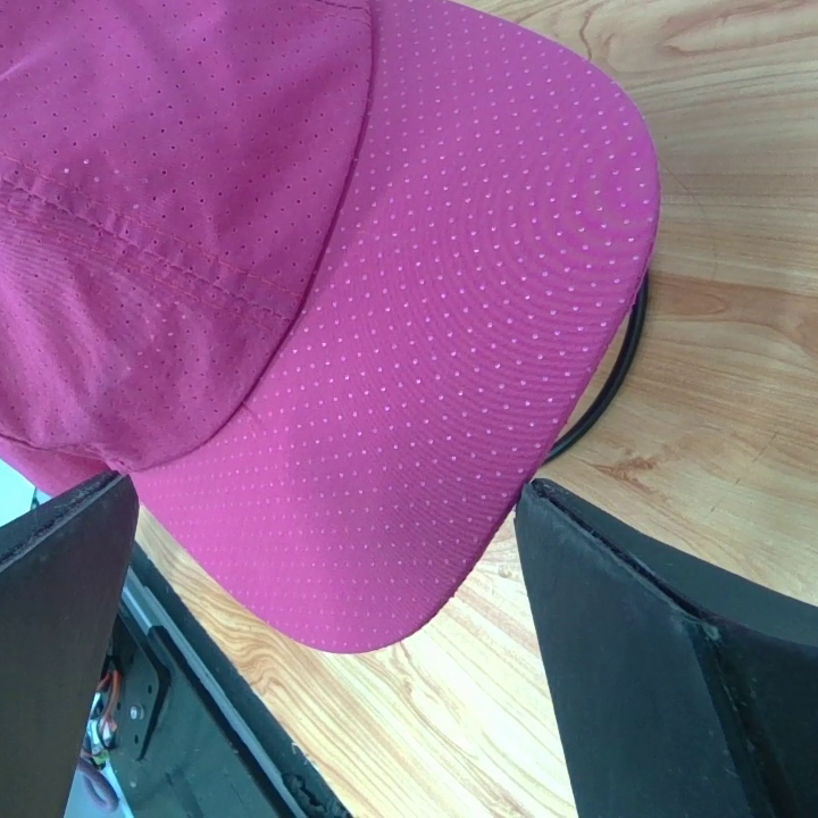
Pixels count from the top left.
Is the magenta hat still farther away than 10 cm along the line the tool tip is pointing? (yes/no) no
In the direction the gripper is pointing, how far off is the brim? approx. 0.9 cm
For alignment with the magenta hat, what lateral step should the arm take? left by 2.1 cm
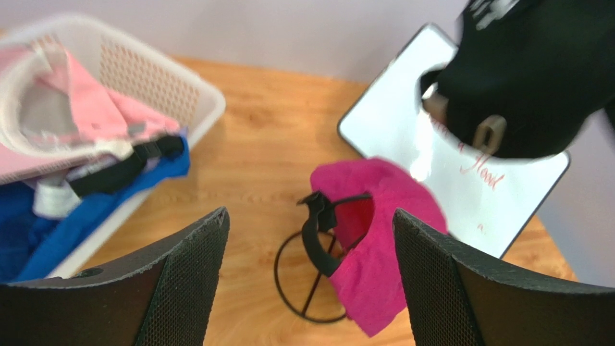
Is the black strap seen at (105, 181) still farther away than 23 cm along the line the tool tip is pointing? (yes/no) no
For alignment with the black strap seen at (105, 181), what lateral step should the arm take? left by 19.2 cm
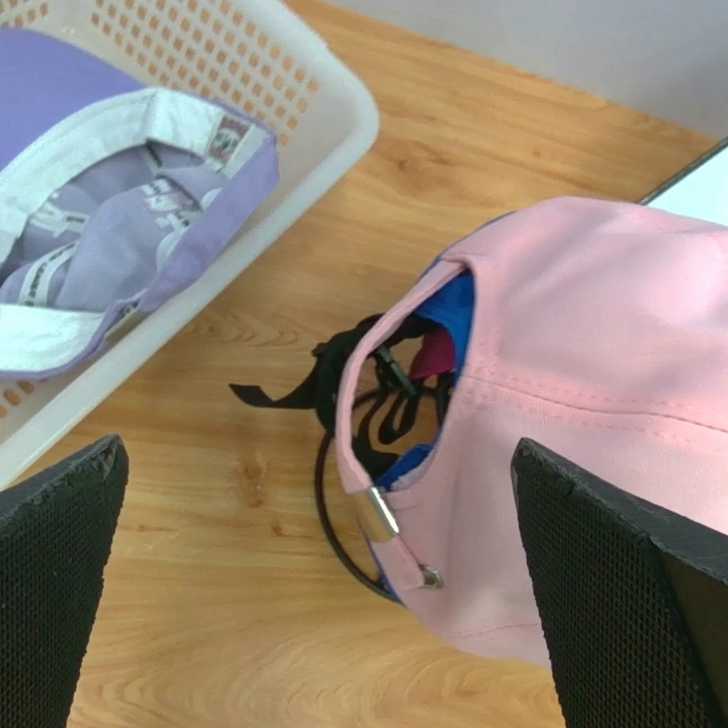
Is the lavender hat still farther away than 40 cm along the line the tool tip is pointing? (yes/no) no
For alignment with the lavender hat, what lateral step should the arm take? left by 16.2 cm
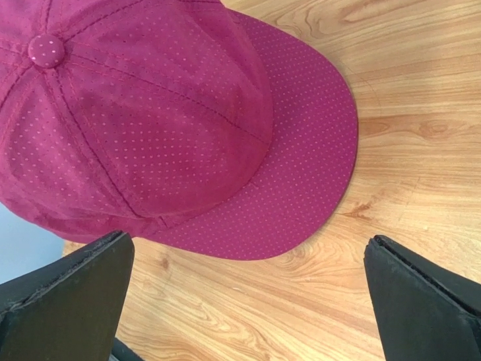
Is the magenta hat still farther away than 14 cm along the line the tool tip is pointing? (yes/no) no
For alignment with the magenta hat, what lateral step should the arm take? left by 4.9 cm
